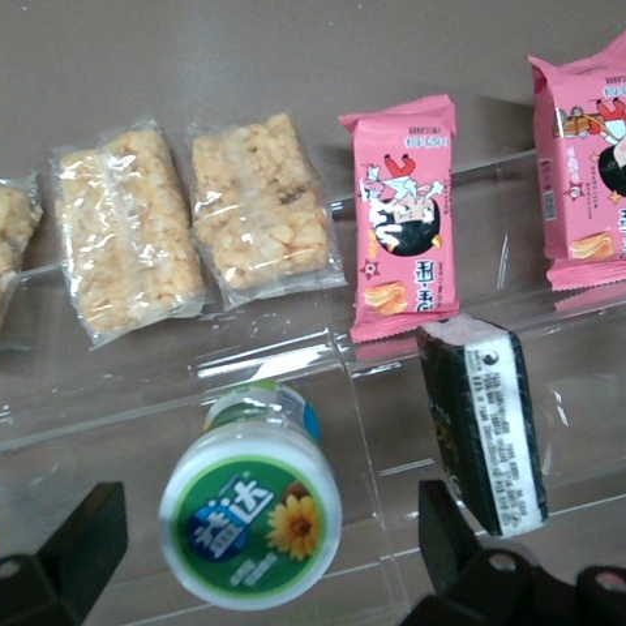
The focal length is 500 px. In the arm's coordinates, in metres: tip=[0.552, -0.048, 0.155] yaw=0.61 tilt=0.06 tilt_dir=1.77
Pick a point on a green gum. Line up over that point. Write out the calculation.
Green gum: at (252, 515)
Going straight down, the gripper lands at: (276, 486)
Error right in the image ≈ -0.008 m
Error up in the image ≈ -0.006 m
Image right, in the arm's axes = (cos(yaw), sin(yaw)) = (cos(0.61), sin(0.61)) = (0.820, 0.573)
Image up, in the arm's axes = (-sin(yaw), cos(yaw)) = (-0.573, 0.820)
Move = error right * image right + error up * image up = -0.008 * (0.820, 0.573) + (-0.006) * (-0.573, 0.820) = (-0.003, -0.010) m
Goal = tip + move = (0.552, -0.048) + (-0.003, -0.010) = (0.549, -0.058) m
Distance to move = sqrt((-0.003)^2 + (-0.010)^2) = 0.010 m
Already lined up (within 0.02 m)? 0.010 < 0.02, so yes
